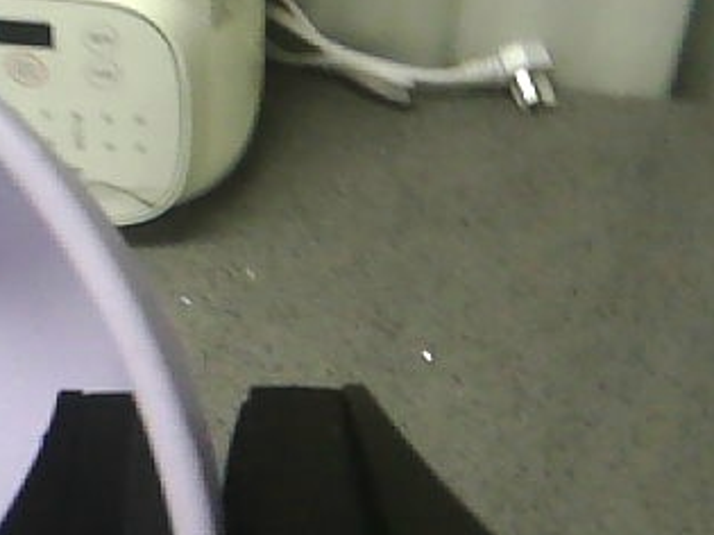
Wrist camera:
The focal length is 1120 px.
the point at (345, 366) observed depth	0.543 meters
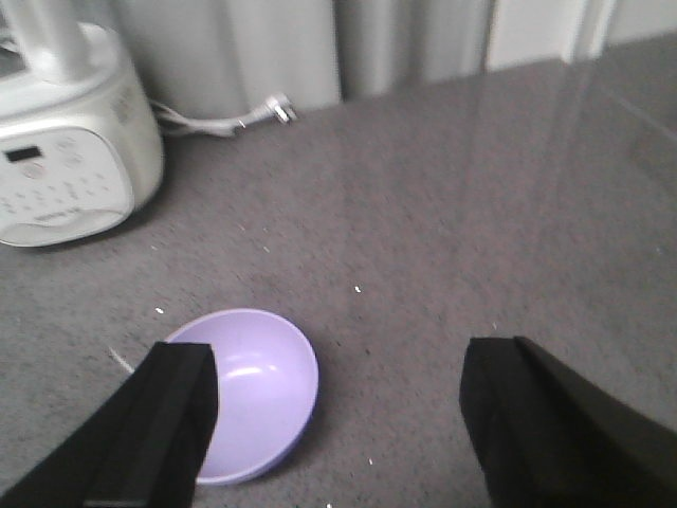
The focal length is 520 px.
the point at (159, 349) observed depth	0.105 meters
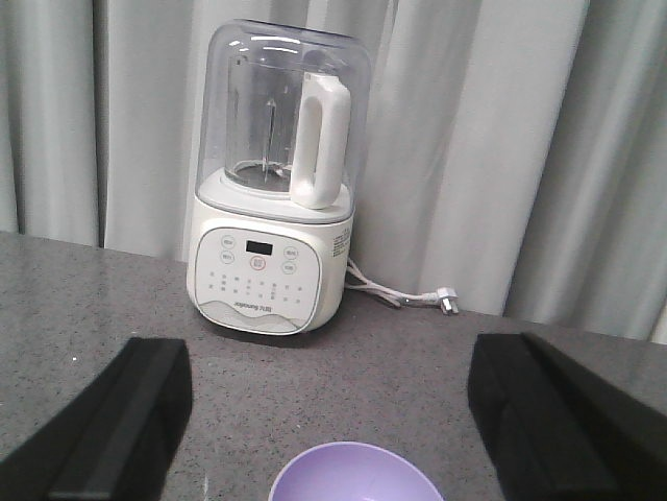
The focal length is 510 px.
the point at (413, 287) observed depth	0.808 meters
